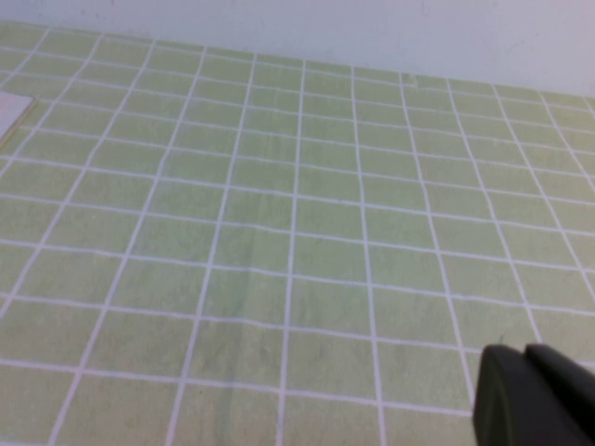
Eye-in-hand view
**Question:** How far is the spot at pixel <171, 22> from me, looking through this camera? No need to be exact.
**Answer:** It's about 0.54 metres away.

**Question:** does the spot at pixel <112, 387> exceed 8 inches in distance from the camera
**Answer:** yes

